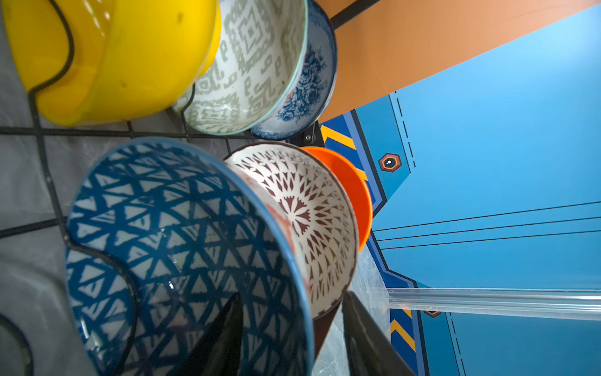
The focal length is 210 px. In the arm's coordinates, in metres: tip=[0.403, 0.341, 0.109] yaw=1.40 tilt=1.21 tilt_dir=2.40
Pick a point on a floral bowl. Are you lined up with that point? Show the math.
Floral bowl: pixel (297, 114)
Where the gripper would land if lowered vertically: (212, 300)
Error right in the picture ~ 0.053 m
Error up in the picture ~ 0.155 m
Picture right, in the arm's axes = (cos(yaw), sin(yaw)) = (cos(1.40), sin(1.40)) = (0.170, 0.985)
Picture up, in the arm's axes = (-sin(yaw), cos(yaw)) = (-0.985, 0.170)
Move = error right * picture right + error up * picture up = 0.053 * (0.170, 0.985) + 0.155 * (-0.985, 0.170) = (-0.144, 0.079) m
Goal = tip + move = (0.403, 0.341) + (-0.144, 0.079) = (0.259, 0.420) m
Length of the move = sqrt((-0.144)**2 + 0.079**2) = 0.164 m
Lined up (within 0.02 m)? 0.164 >= 0.02, so no
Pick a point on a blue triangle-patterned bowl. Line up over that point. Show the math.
Blue triangle-patterned bowl: pixel (151, 229)
Where the gripper would land if lowered vertically: (212, 300)
Error right in the picture ~ -0.037 m
Error up in the picture ~ 0.033 m
Picture right, in the arm's axes = (cos(yaw), sin(yaw)) = (cos(1.40), sin(1.40)) = (0.170, 0.985)
Picture up, in the arm's axes = (-sin(yaw), cos(yaw)) = (-0.985, 0.170)
Move = error right * picture right + error up * picture up = -0.037 * (0.170, 0.985) + 0.033 * (-0.985, 0.170) = (-0.039, -0.031) m
Goal = tip + move = (0.403, 0.341) + (-0.039, -0.031) = (0.364, 0.310) m
Length of the move = sqrt((-0.039)**2 + (-0.031)**2) = 0.050 m
Lined up already (within 0.02 m)? 0.050 >= 0.02, so no
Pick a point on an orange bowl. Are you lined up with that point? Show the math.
Orange bowl: pixel (339, 165)
Where the gripper would land if lowered vertically: (212, 300)
Error right in the picture ~ 0.081 m
Error up in the picture ~ 0.103 m
Picture right, in the arm's axes = (cos(yaw), sin(yaw)) = (cos(1.40), sin(1.40)) = (0.170, 0.985)
Picture up, in the arm's axes = (-sin(yaw), cos(yaw)) = (-0.985, 0.170)
Move = error right * picture right + error up * picture up = 0.081 * (0.170, 0.985) + 0.103 * (-0.985, 0.170) = (-0.088, 0.097) m
Goal = tip + move = (0.403, 0.341) + (-0.088, 0.097) = (0.315, 0.438) m
Length of the move = sqrt((-0.088)**2 + 0.097**2) = 0.131 m
Lined up (within 0.02 m)? 0.131 >= 0.02, so no
